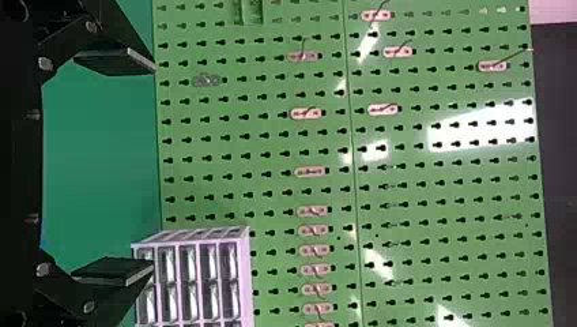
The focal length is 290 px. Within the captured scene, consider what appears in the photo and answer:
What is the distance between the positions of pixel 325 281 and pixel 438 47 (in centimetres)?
67.7

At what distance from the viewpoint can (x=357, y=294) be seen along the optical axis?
747mm

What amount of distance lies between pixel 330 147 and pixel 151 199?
0.45 m

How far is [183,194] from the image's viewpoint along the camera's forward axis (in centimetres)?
74.3

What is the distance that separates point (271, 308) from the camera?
0.74 meters

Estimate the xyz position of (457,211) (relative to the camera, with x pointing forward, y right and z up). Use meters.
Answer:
(0.758, 0.442, -0.120)

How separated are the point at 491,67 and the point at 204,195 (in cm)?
81.7

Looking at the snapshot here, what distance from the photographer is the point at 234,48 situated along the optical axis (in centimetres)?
75.5

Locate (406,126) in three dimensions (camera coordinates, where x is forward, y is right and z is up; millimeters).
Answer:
(760, 307, 102)

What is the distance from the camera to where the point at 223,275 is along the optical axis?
1.934ft

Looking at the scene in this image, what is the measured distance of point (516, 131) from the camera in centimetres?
76.4

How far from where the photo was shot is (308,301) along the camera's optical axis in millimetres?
743

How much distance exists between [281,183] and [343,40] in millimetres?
405

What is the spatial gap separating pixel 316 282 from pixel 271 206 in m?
0.23

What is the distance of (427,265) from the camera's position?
752 mm

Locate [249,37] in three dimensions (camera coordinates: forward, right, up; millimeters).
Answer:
(757, -98, 331)

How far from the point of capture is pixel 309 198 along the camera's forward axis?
750mm

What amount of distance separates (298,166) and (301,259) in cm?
23.5
